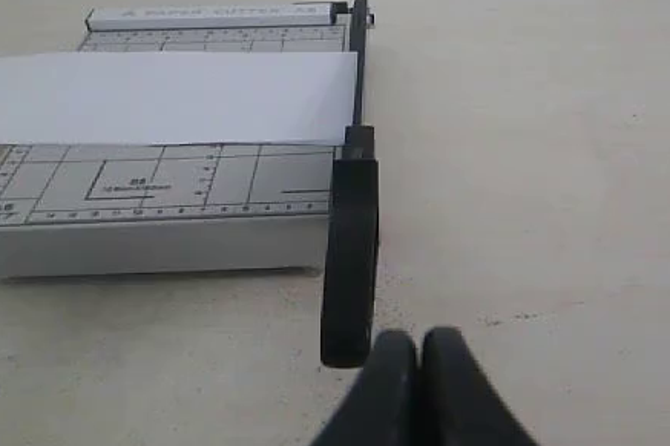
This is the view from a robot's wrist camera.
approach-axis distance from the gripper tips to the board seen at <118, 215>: 22.7 cm
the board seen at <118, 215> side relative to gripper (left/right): Left
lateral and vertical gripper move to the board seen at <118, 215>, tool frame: 13.8 cm to the left and 6.6 cm down
